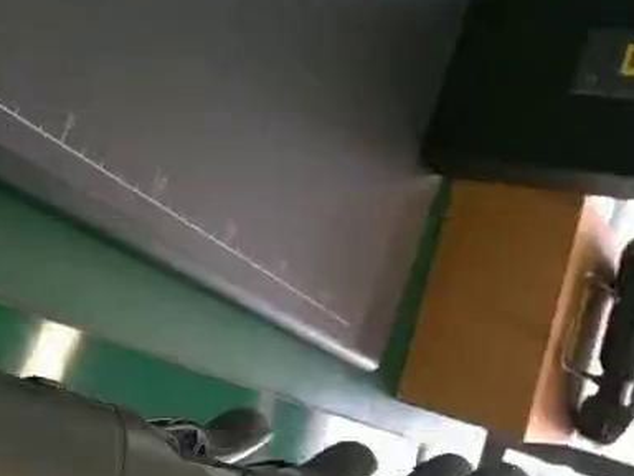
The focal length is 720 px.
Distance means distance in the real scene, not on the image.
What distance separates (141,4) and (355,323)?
23.9 cm

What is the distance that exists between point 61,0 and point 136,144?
5.9 centimetres

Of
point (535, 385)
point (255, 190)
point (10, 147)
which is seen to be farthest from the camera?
point (535, 385)

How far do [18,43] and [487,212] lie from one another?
1.348ft

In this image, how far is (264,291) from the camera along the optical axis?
1.208ft

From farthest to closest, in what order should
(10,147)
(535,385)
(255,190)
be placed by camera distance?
(535,385) → (255,190) → (10,147)

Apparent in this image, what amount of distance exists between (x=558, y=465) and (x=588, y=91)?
267.0 cm

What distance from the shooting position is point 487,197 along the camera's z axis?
0.575 m

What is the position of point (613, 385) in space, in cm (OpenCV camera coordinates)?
(23.6, 11.8, 55.2)

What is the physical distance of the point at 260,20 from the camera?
333 mm

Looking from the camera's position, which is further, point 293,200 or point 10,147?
point 293,200

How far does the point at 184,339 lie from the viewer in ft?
1.177

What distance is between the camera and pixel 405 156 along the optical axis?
0.466m

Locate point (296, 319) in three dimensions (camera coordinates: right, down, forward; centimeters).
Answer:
(-1.1, 4.5, 39.5)

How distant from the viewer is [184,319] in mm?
354

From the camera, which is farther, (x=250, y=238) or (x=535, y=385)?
(x=535, y=385)

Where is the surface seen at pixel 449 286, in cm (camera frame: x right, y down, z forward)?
(10.9, 4.0, 57.7)

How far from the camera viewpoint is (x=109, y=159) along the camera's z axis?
0.906ft

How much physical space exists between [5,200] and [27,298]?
41mm

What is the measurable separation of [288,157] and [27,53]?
15.2 centimetres

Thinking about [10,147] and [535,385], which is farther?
[535,385]

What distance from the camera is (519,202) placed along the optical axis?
563mm

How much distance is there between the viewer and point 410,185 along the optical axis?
47.8 cm
